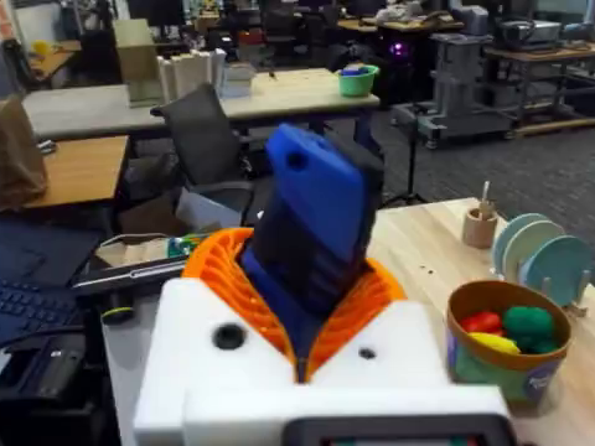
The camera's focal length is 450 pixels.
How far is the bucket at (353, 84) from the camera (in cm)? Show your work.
Physical size: about 17.9 cm
Edges: (339, 83), (373, 79)
Size in the image = sqrt((373 - 339)^2 + (83 - 79)^2) = 34 px
Depth = focal length * physical size / size in the image = 450 * 17.9 / 34 = 236.9 cm
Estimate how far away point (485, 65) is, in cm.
442.8
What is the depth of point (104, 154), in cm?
166.5
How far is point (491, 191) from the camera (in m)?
3.09
